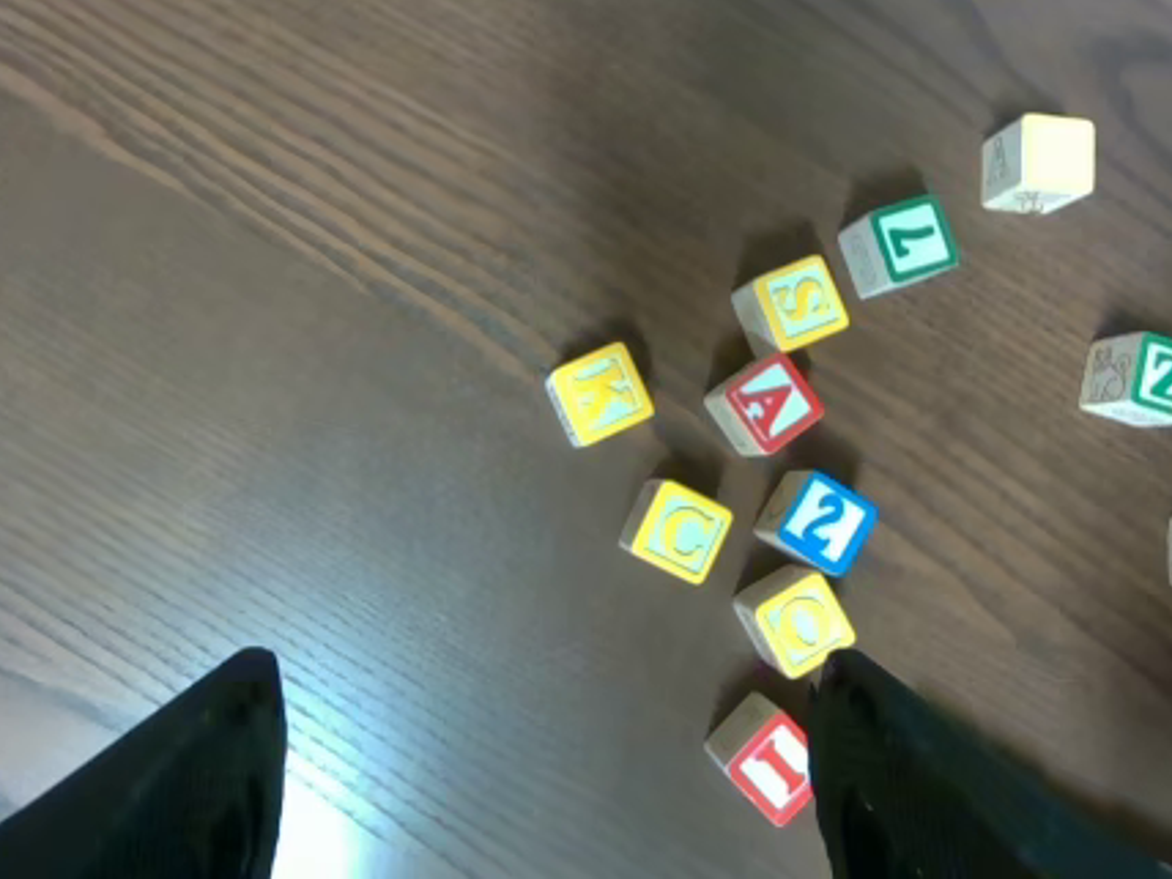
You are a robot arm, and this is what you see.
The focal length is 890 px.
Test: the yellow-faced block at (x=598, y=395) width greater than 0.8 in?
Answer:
Yes.
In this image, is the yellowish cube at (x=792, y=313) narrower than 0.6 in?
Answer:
No.
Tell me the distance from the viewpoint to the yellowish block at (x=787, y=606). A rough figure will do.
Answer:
~13 in.
